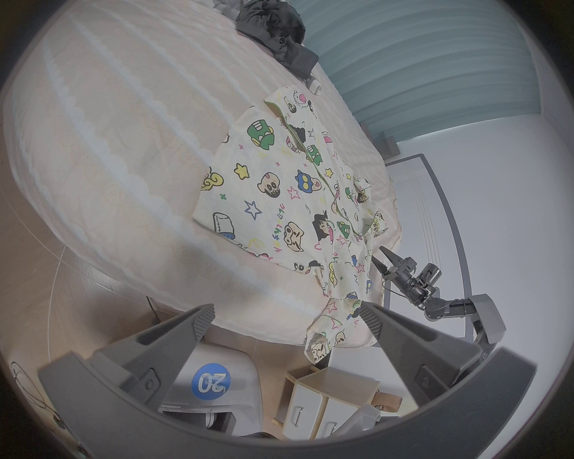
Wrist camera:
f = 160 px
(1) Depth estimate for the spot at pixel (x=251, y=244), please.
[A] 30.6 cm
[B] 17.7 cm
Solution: B
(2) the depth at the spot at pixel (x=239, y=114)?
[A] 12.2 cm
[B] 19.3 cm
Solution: B
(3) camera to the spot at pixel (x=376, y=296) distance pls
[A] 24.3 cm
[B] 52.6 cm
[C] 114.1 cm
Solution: B
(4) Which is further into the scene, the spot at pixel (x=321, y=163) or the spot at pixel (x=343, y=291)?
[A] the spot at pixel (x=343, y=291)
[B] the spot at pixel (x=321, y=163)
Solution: B
